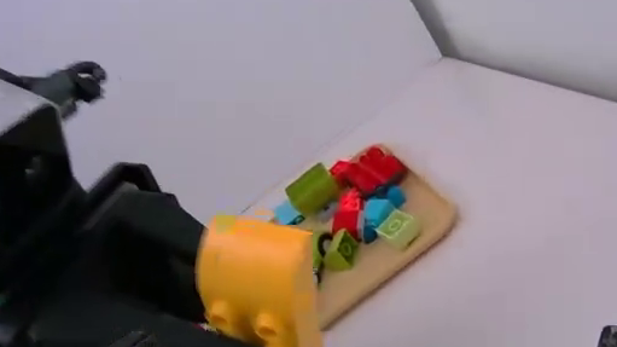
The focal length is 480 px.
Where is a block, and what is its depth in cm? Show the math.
Pixel: (401, 227)
Endpoints: (388, 241), (412, 215)
Size in the image = sqrt((412 - 388)^2 + (241 - 215)^2) = 35 px
Actual size ≈ 3.5 cm
Distance = focal length * actual size / size in the image = 480 * 3.5 / 35 = 48.0 cm
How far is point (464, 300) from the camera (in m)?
0.394
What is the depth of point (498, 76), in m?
0.660
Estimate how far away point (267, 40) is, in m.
0.711
